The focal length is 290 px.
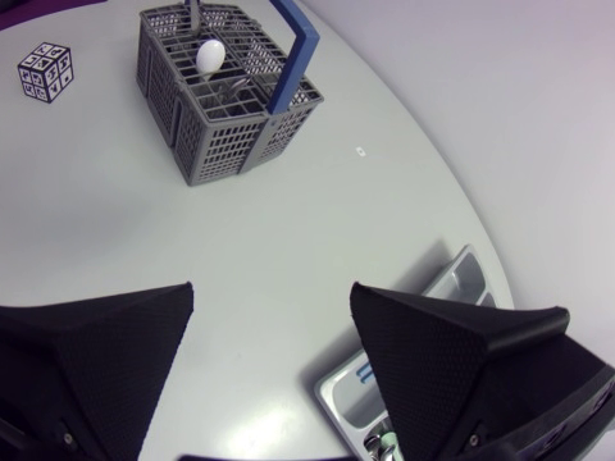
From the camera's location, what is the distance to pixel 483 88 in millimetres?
494

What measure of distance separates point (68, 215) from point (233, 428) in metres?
0.288

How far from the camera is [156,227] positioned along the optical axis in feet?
0.933

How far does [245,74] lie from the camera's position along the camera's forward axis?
26.1 centimetres

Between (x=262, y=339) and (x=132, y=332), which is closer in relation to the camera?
(x=132, y=332)

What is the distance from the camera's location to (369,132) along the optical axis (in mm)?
524

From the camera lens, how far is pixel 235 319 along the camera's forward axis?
29.0cm

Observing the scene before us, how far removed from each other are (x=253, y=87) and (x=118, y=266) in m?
0.227

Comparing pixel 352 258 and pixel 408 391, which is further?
pixel 352 258

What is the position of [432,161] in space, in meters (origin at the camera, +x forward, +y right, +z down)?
(0.598, 0.282, -0.148)

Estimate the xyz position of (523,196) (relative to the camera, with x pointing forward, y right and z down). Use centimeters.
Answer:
(53.0, 49.8, -6.8)

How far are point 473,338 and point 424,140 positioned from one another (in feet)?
2.183

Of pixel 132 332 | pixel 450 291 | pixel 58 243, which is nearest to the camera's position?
pixel 132 332

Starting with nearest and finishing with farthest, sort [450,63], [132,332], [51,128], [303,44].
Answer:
[132,332], [303,44], [51,128], [450,63]

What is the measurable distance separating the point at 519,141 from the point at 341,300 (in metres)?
0.517

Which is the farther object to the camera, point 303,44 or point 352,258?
point 352,258

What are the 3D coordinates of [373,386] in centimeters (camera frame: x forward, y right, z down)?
(33.4, 9.0, 20.2)

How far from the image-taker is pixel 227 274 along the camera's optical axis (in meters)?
0.305

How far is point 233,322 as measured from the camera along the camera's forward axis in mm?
289

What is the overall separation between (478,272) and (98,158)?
600mm

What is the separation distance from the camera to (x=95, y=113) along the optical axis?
28.7cm

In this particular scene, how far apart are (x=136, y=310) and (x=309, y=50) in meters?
0.221

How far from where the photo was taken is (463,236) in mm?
553
